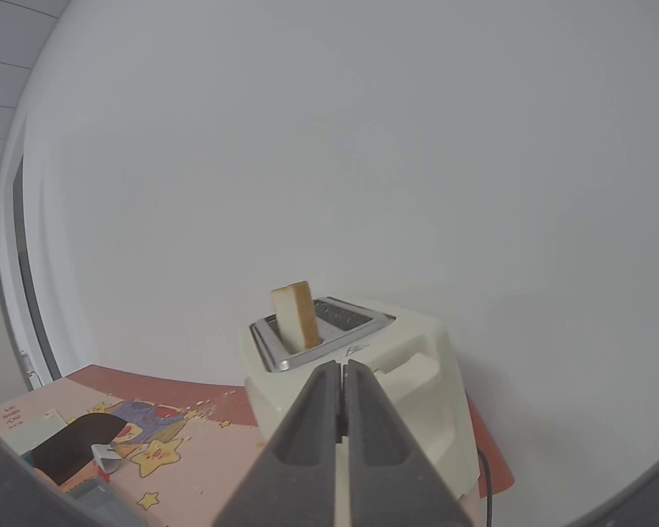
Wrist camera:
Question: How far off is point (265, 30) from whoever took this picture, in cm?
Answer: around 31.8 centimetres

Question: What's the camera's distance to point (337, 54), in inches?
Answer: around 11.5 inches

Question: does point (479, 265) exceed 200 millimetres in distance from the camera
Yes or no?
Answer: yes

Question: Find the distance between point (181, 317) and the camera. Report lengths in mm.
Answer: around 492 millimetres

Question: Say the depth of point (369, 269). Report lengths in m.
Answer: around 0.339 metres

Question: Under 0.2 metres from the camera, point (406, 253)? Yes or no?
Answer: no

